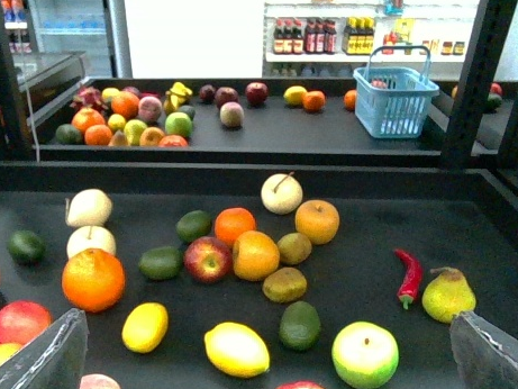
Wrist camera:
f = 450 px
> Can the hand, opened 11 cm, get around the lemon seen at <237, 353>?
yes
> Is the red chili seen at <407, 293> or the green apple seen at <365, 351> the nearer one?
The green apple, it seems.
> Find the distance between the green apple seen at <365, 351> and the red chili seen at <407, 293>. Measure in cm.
My estimate is 19.4 cm.
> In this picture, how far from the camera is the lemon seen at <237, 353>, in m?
That's 0.594 m.
